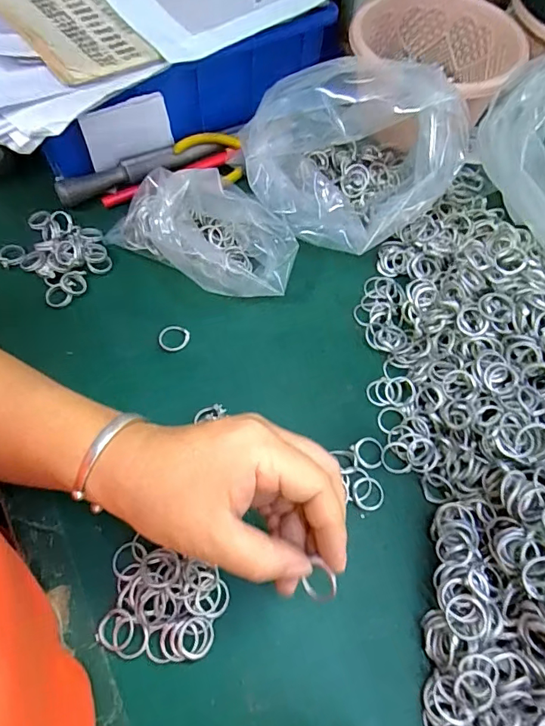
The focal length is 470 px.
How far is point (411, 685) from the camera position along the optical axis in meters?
0.261

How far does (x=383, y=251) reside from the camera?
0.392 metres

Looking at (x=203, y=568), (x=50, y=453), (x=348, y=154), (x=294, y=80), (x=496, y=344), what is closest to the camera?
(x=50, y=453)

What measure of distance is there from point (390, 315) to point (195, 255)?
6.44 inches

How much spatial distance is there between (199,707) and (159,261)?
0.303 metres

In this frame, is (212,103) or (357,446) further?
(212,103)

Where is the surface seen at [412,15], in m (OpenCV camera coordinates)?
(0.132, -0.327, 0.440)

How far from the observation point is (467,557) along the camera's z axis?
0.268m

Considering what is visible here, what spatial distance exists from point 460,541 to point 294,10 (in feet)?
1.388

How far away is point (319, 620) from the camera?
275mm

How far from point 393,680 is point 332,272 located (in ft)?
0.943

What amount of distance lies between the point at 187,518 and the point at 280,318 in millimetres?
197

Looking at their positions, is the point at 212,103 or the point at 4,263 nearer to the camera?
the point at 4,263

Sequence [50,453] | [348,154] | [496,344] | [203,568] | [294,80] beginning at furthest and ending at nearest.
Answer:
[348,154]
[294,80]
[496,344]
[203,568]
[50,453]

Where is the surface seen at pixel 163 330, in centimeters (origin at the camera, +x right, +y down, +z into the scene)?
(-8.3, -2.5, 35.7)

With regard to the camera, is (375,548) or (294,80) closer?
(375,548)

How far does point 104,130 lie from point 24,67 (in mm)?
67

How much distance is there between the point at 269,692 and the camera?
259 millimetres

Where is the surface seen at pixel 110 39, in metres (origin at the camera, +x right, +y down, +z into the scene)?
(-0.126, -0.252, 0.363)

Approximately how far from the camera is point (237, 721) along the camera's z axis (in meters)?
0.252

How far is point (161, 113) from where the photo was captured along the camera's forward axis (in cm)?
39.6

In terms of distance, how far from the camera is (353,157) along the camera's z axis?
1.365 feet

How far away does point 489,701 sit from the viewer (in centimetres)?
24.0
